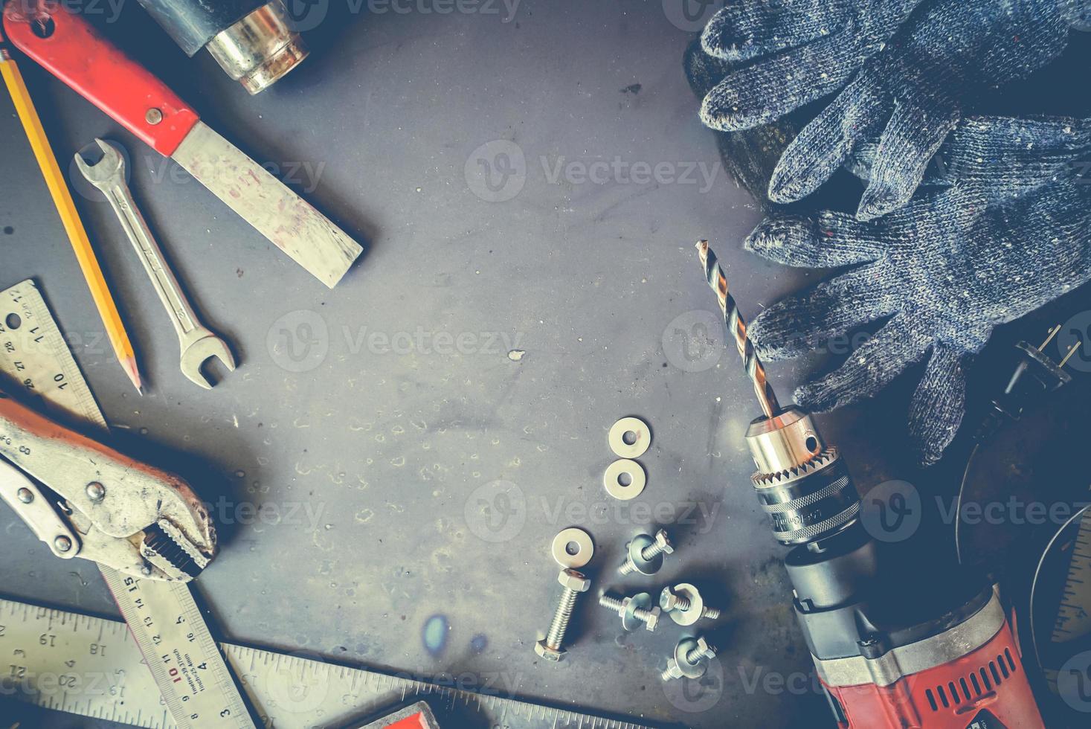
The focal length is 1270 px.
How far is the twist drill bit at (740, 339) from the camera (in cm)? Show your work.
Edges: (700, 240), (775, 415)
Actual size: about 8.8 cm
Size in the image = sqrt((775 - 700)^2 + (415 - 240)^2) = 190 px
Distance from the camera = focal length * actual size / size in the image = 1270 * 8.8 / 190 = 58.8 cm
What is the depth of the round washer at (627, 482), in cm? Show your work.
Edges: (602, 479), (647, 479)
Actual size: about 2.2 cm
Size in the image = 647 - 602 = 45 px
Distance from the camera = focal length * actual size / size in the image = 1270 * 2.2 / 45 = 62.1 cm
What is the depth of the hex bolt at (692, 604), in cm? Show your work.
Edges: (660, 593), (719, 616)
Actual size: about 3.1 cm
Size in the image = sqrt((719 - 660)^2 + (616 - 593)^2) = 63 px
Distance from the camera = focal length * actual size / size in the image = 1270 * 3.1 / 63 = 62.5 cm
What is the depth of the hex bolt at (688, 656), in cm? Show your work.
Edges: (661, 679), (712, 647)
Actual size: about 2.9 cm
Size in the image = sqrt((712 - 661)^2 + (679 - 647)^2) = 60 px
Distance from the camera = focal length * actual size / size in the image = 1270 * 2.9 / 60 = 61.4 cm
